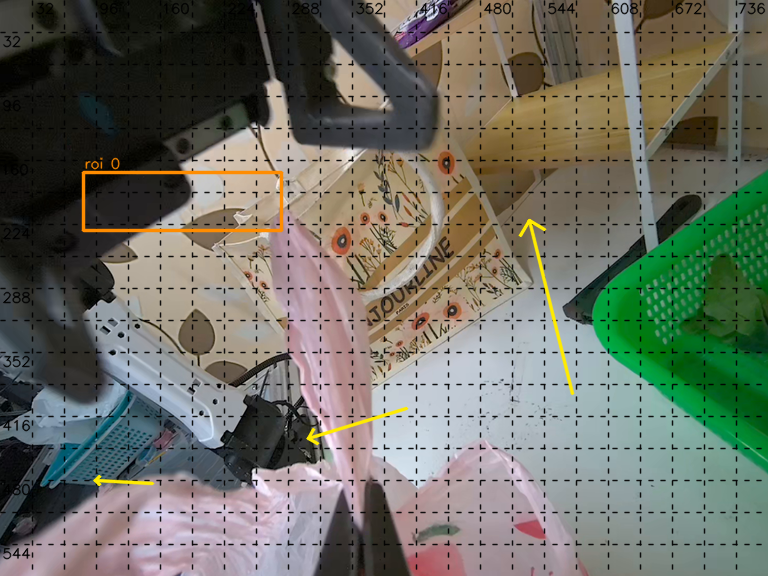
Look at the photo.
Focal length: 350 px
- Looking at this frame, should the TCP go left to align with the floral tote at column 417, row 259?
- No
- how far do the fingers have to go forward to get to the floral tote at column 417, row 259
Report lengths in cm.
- 33.8 cm
